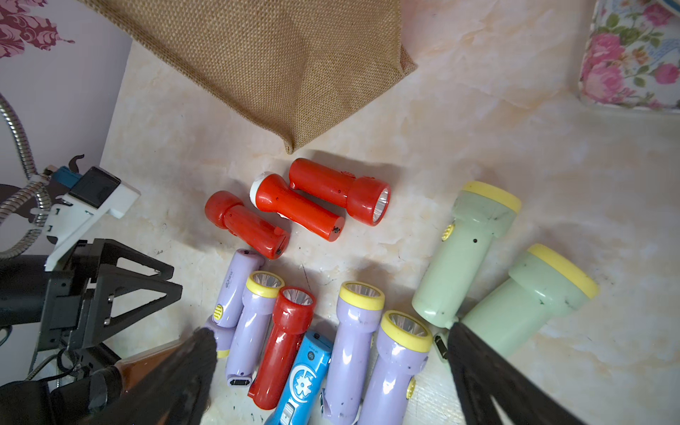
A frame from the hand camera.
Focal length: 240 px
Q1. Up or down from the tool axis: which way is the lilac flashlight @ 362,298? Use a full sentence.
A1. In the gripper frame, pointing straight at the lilac flashlight @ 362,298 requires the gripper to move down.

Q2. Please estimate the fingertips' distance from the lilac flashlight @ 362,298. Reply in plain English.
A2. Straight-line range from the fingertips to the lilac flashlight @ 362,298: 139 mm.

